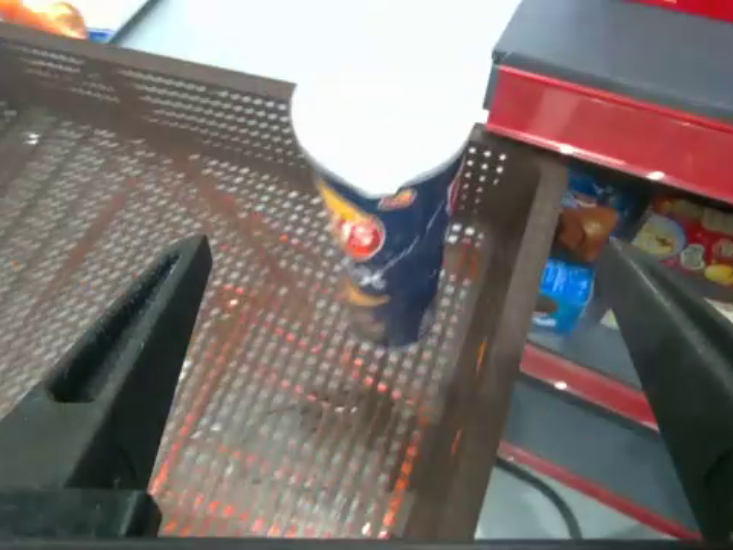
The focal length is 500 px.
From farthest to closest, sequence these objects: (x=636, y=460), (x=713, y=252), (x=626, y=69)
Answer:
(x=636, y=460) → (x=713, y=252) → (x=626, y=69)

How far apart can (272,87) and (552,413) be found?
79.3 cm

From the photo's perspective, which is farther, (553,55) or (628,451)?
(628,451)

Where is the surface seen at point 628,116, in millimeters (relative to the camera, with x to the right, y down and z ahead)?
(154, -93, 296)

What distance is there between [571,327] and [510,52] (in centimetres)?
37.2

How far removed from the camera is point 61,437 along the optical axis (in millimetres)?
74

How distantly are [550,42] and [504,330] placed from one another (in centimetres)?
18.3

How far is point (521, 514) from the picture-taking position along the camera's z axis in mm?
993

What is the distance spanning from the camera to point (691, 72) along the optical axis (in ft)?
0.953

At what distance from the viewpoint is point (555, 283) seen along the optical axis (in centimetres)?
58.1

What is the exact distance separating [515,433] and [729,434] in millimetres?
917

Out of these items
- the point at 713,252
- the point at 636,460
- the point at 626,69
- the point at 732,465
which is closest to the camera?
the point at 732,465

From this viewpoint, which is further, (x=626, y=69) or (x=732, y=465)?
(x=626, y=69)

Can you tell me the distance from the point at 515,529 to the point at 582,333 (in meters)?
0.583

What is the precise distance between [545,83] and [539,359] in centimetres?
37.3

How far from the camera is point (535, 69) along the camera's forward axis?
0.314 m

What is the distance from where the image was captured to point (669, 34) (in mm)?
310

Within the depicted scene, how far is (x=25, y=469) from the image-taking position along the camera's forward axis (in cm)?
7.0

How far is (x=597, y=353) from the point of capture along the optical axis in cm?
58.5

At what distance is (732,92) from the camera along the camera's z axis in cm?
28.1

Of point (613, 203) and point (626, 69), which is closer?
point (626, 69)

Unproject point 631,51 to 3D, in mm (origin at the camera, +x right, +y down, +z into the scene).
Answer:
(159, -134, 303)

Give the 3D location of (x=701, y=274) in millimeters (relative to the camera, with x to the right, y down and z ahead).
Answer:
(418, -1, 627)
